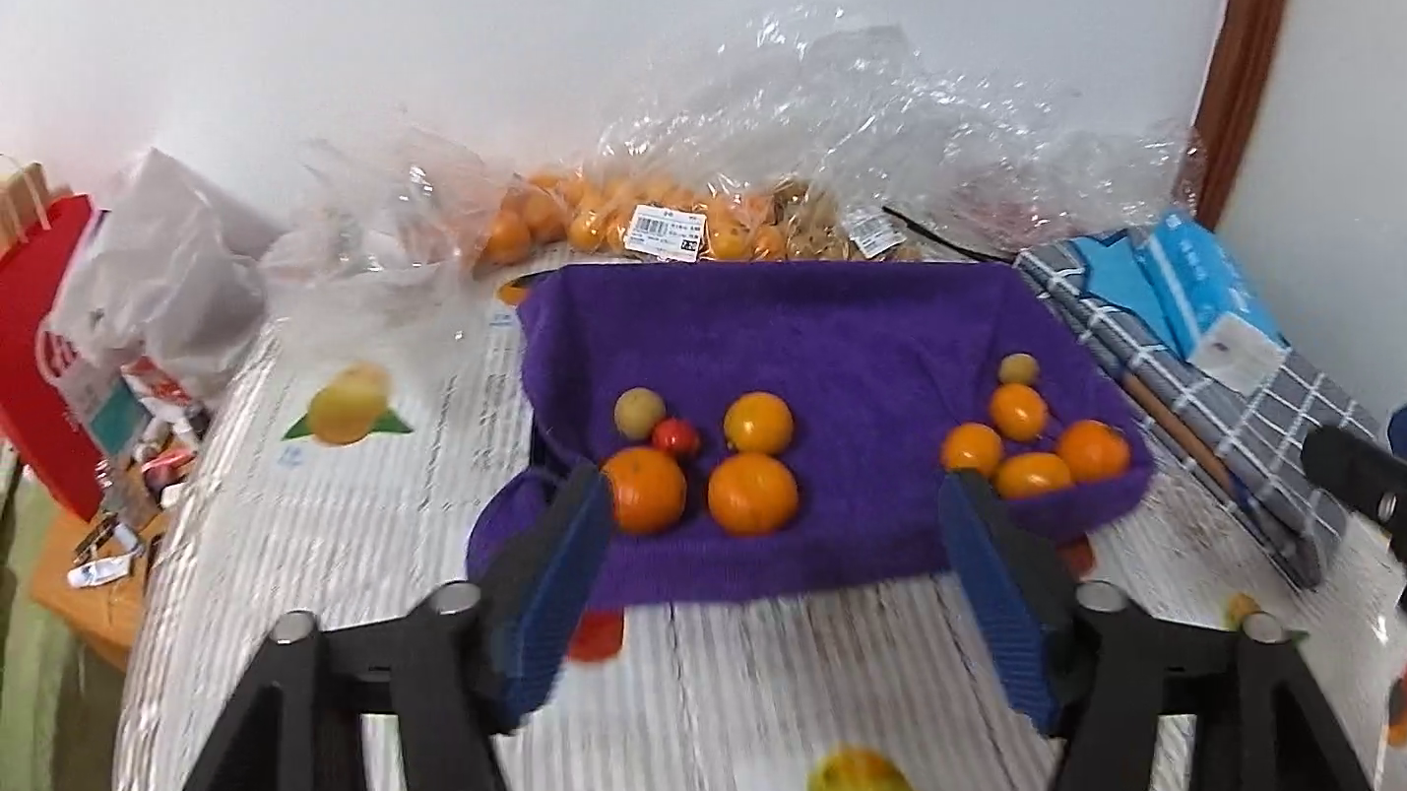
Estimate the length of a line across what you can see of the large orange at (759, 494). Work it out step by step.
True size ~ 4.0 cm
Edges: (708, 494), (797, 494)
Apparent size = 797 - 708 = 89 px
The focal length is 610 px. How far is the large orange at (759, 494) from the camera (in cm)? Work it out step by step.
Depth = focal length * true size / apparent size = 610 * 4.0 / 89 = 27.4 cm
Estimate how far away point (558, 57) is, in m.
0.441
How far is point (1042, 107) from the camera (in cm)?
55.8
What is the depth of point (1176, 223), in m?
0.449
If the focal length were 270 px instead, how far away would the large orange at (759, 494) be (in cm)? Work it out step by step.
Depth = focal length * true size / apparent size = 270 * 4.0 / 89 = 12.1 cm
